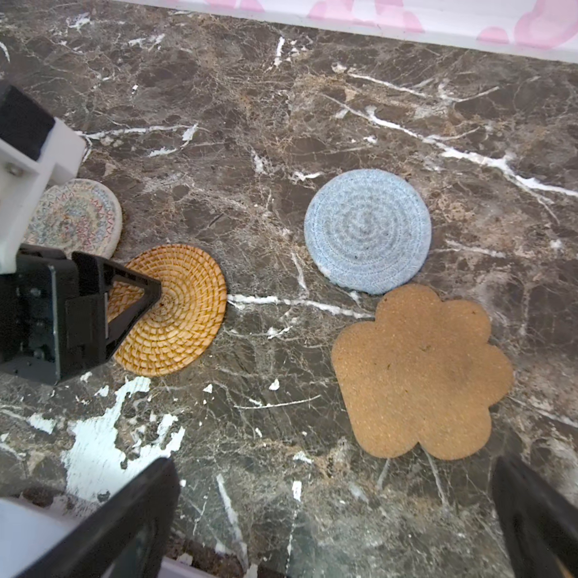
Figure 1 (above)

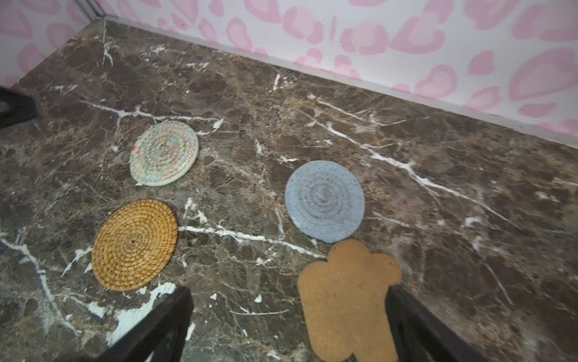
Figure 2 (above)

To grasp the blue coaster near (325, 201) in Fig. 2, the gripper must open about 10 centimetres.
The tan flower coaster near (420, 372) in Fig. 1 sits 23 centimetres from the camera.
